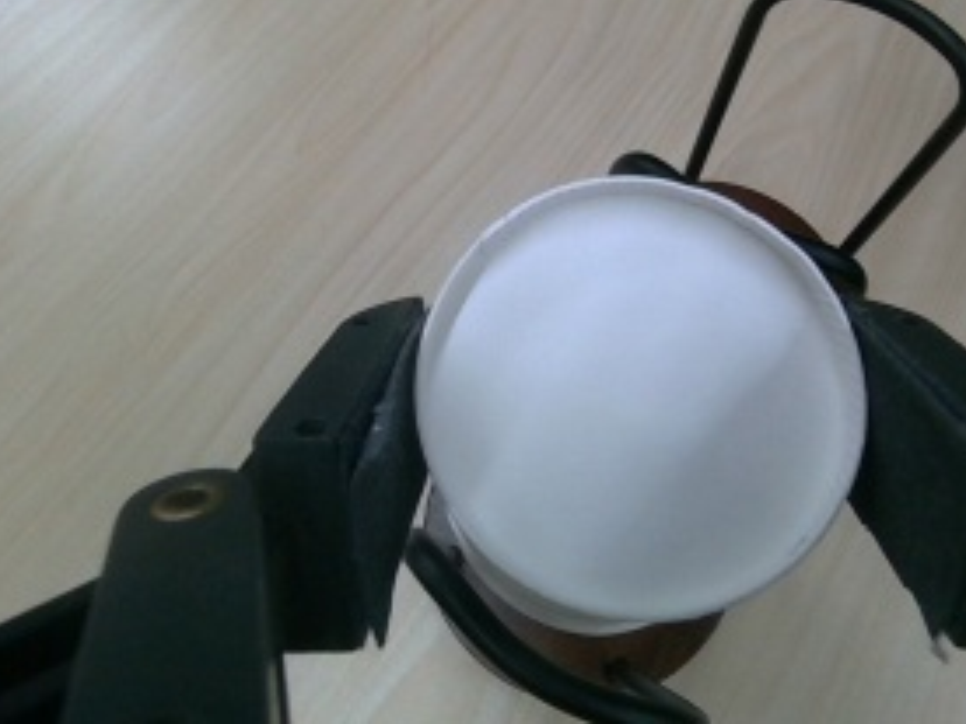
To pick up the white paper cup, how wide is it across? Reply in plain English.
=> The span of the white paper cup from edge to edge is 5.0 cm.
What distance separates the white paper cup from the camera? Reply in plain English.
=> The white paper cup has a depth from the camera of 8.6 cm.
